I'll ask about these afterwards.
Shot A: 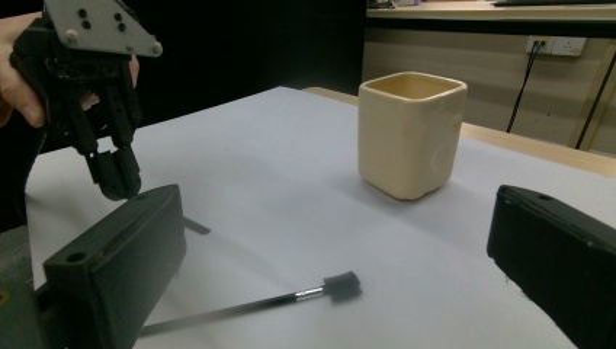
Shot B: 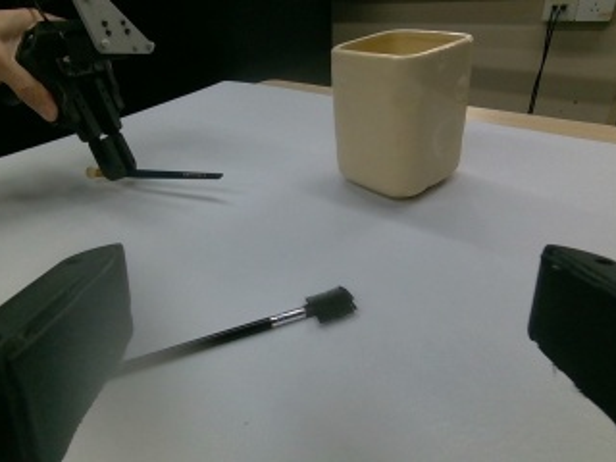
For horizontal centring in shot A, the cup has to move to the left.
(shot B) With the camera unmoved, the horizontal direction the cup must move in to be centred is left.
